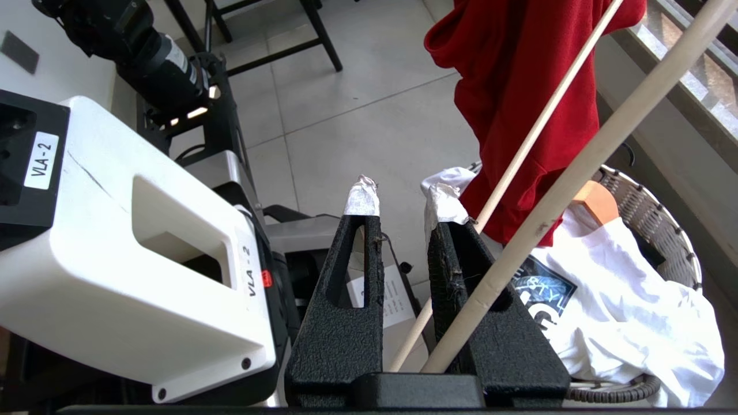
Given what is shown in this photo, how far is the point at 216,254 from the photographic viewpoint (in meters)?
0.415

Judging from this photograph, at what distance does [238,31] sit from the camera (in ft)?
5.214

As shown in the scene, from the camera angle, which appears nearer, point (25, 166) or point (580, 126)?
point (25, 166)

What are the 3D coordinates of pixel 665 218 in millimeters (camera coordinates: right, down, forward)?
(429, 16, 538)

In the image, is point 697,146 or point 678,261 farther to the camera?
point 697,146

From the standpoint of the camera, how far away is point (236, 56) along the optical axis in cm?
152.6

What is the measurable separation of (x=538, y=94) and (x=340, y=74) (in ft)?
3.595

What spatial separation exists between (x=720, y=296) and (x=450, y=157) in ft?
2.216

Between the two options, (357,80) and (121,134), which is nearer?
(121,134)

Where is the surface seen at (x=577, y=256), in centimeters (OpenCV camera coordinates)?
(29.9, 7.0, 53.8)

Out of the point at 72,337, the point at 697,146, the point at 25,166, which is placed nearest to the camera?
the point at 25,166

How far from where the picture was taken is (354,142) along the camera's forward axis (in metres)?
1.179

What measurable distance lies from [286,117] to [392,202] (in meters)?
0.529

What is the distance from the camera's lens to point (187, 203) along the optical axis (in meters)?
0.344

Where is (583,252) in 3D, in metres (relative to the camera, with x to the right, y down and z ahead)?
(0.312, 0.065, 0.544)

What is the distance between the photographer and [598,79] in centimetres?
94.9

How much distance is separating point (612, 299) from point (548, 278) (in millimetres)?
81

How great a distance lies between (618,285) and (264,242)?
475 mm

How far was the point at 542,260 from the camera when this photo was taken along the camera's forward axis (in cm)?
53.6

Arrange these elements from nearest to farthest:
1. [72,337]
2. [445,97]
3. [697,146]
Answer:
[72,337]
[697,146]
[445,97]

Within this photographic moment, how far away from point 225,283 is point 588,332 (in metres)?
0.451

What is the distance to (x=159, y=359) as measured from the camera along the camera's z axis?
1.078 feet

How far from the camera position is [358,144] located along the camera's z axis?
1.170 metres
